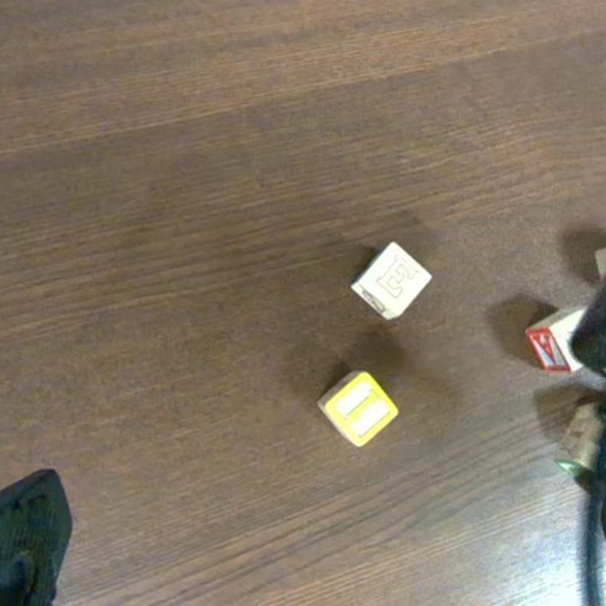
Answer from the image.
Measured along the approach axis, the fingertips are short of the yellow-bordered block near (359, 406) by 16.8 cm.
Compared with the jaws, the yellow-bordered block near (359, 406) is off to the right.
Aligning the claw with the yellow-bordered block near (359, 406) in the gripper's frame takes 1.0 cm to the right and 10.5 cm down.
